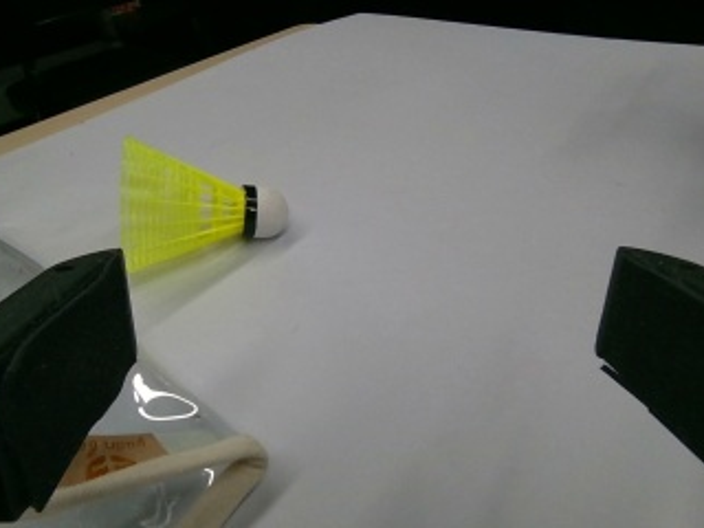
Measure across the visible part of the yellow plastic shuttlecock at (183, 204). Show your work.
True size ≈ 7.6 cm
Edge pixels: (122, 204), (284, 204)
Size in pixels = 284 − 122 = 162 px
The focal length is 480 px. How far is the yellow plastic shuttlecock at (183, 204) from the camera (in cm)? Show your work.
Depth = focal length × true size / size in pixels = 480 × 7.6 / 162 = 22.5 cm
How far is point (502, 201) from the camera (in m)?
0.266
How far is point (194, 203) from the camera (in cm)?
22.0
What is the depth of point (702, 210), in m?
0.249
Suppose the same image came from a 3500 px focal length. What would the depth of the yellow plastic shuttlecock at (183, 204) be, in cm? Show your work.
Depth = focal length × true size / size in pixels = 3500 × 7.6 / 162 = 164.2 cm
